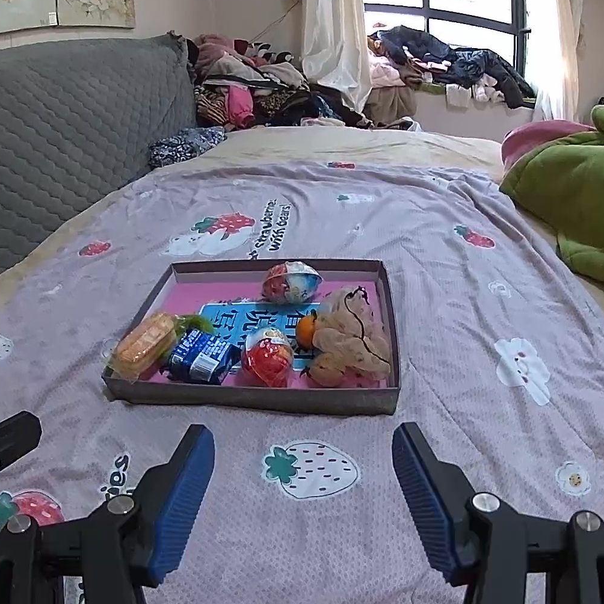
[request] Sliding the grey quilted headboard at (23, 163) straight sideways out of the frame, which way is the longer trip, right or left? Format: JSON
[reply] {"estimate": "right"}
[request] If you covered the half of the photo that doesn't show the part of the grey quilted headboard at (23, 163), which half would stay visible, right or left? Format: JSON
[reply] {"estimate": "left"}
